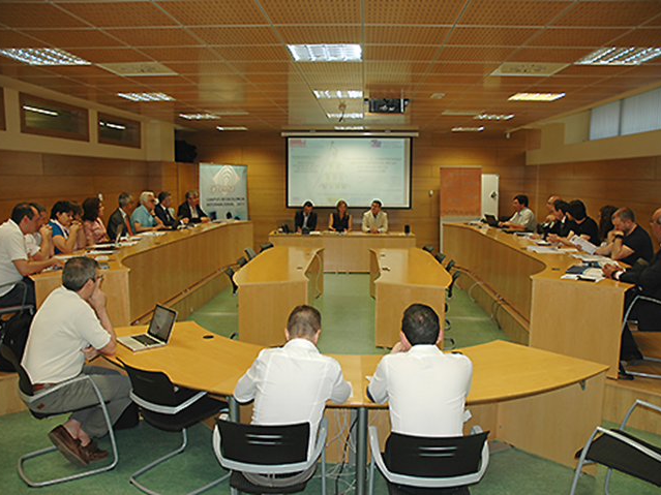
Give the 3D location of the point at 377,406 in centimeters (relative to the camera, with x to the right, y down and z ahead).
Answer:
(24, 82, 245)

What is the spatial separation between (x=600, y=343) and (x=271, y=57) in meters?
4.15

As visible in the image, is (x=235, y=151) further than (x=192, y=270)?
Yes

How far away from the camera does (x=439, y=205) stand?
468 inches

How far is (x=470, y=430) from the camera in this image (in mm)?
3300

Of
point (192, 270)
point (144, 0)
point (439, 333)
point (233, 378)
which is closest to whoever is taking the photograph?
point (439, 333)

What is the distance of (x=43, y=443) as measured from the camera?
3.54 m

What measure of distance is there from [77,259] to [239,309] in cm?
233

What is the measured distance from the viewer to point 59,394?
3033mm

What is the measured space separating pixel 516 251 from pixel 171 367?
14.9ft

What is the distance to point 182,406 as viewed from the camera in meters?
2.78

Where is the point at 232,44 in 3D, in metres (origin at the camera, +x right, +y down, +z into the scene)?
(-0.93, -1.92, 4.53)

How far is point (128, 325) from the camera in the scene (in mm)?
4767

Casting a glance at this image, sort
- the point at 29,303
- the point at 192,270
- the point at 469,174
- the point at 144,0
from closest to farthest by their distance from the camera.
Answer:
the point at 144,0 → the point at 29,303 → the point at 192,270 → the point at 469,174

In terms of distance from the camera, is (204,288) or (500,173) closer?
(204,288)

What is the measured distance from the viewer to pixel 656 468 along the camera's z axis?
2327 mm

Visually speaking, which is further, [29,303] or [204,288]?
[204,288]

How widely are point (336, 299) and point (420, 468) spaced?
560 cm

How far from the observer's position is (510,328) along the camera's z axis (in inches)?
229

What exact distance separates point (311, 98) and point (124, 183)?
15.5 ft

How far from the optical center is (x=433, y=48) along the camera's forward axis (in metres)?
4.50

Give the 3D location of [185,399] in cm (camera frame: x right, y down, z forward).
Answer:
(-88, 92, 290)

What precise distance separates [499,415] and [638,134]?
19.2 ft
